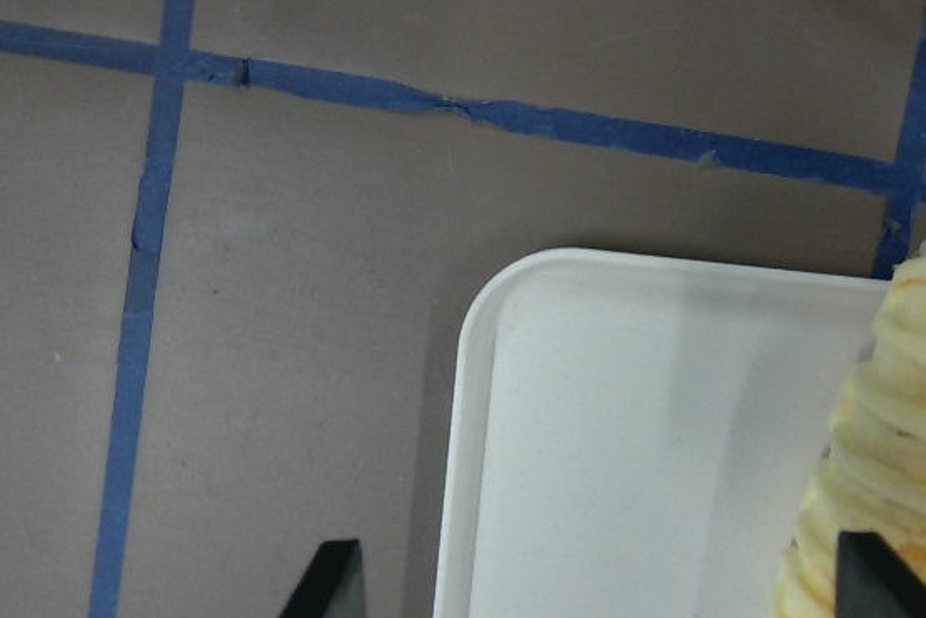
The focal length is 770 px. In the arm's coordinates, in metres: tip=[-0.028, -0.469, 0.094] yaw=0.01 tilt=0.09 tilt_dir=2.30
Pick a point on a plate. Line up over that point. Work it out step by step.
Plate: at (643, 401)
Spot straight below the gripper: (593, 445)
Error right in the image ≈ 0.016 m
Error up in the image ≈ 0.014 m
Image right, in the arm's axes = (cos(yaw), sin(yaw)) = (cos(0.01), sin(0.01)) = (1.000, 0.010)
Image up, in the arm's axes = (-sin(yaw), cos(yaw)) = (-0.010, 1.000)
Move = error right × image right + error up × image up = 0.016 × (1.000, 0.010) + 0.014 × (-0.010, 1.000) = (0.016, 0.014) m
Target = tip + move = (-0.028, -0.469) + (0.016, 0.014) = (-0.012, -0.455) m
Length of the move = √(0.016² + 0.014²) = 0.021 m
Lined up before the move (within 0.02 m)? 0.021 ≥ 0.02, so no
